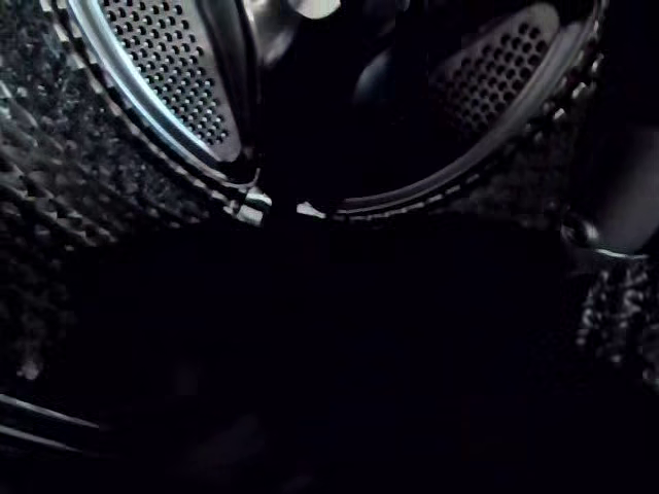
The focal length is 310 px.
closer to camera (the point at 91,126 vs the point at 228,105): point at 228,105
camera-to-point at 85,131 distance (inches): 13.5
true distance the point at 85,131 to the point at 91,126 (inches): 0.4
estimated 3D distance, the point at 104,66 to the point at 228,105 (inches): 13.1
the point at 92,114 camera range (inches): 13.7
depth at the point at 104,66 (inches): 12.8
